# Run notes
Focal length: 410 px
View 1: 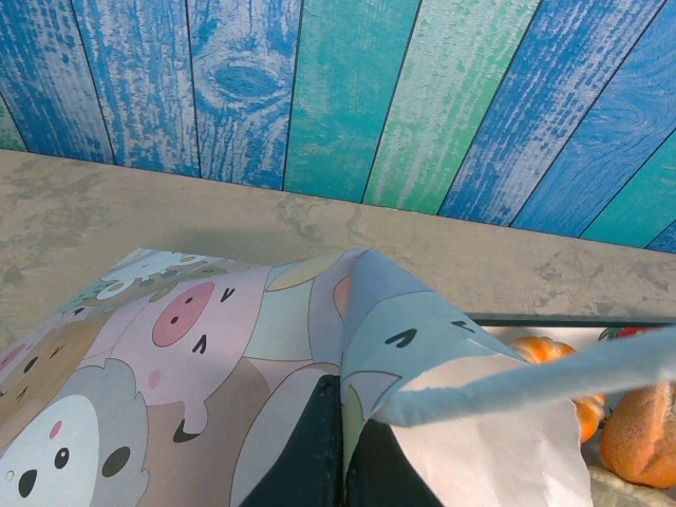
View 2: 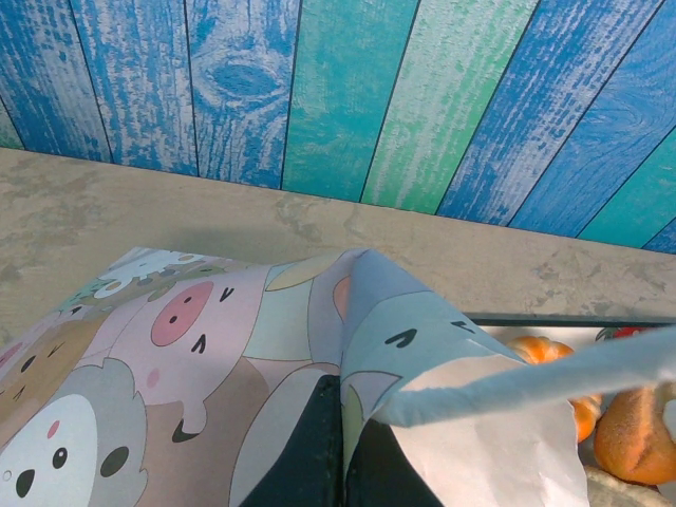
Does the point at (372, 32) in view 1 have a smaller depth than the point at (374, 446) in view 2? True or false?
False
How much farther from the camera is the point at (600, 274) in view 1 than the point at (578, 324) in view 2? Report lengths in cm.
6.2
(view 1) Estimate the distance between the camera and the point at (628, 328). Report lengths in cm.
41.3
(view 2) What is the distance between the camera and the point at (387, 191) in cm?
48.3
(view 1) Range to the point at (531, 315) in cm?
41.7
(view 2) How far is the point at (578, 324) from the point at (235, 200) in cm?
37.4
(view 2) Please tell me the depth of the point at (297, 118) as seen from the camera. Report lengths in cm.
41.8
